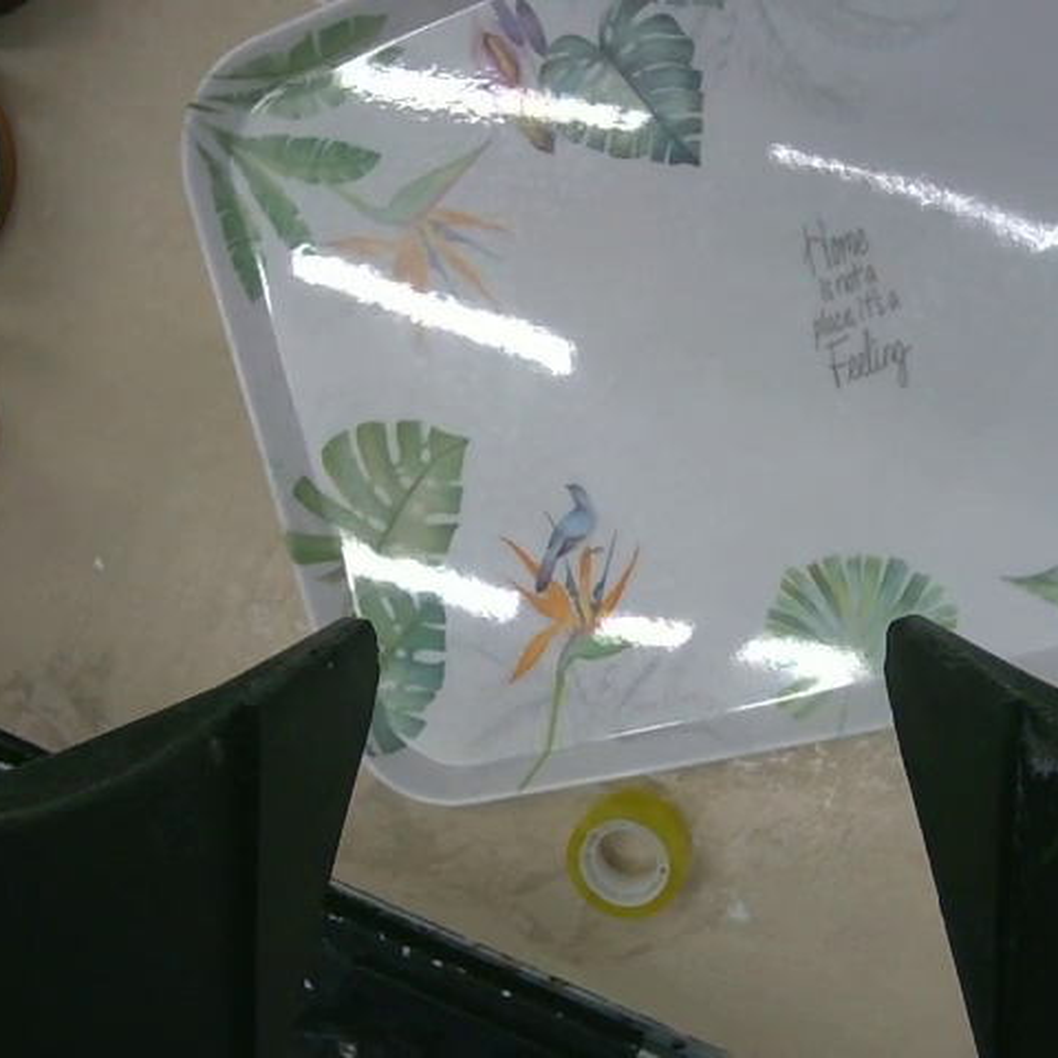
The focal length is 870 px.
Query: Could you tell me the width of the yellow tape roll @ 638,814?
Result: 5.1 cm
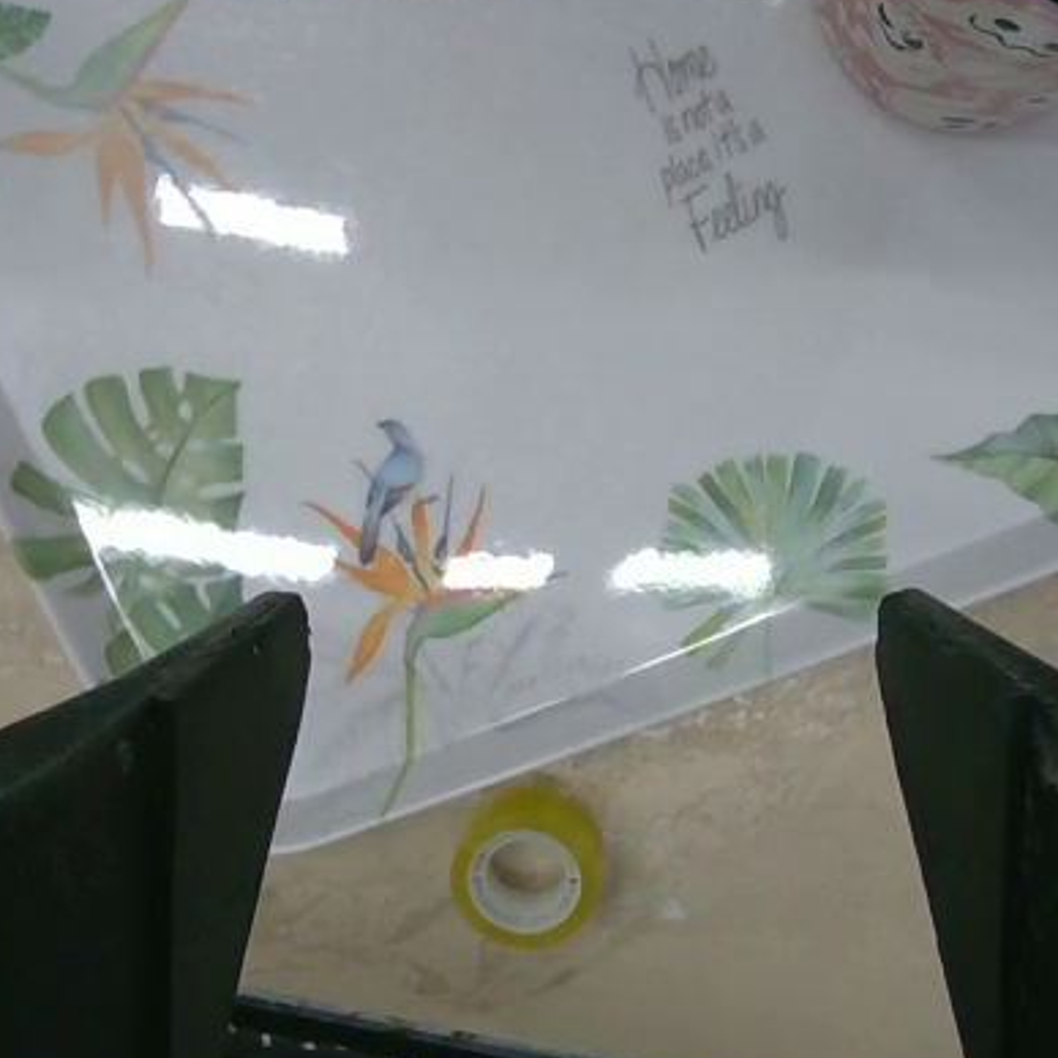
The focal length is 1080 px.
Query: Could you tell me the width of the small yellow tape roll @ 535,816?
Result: 4.7 cm
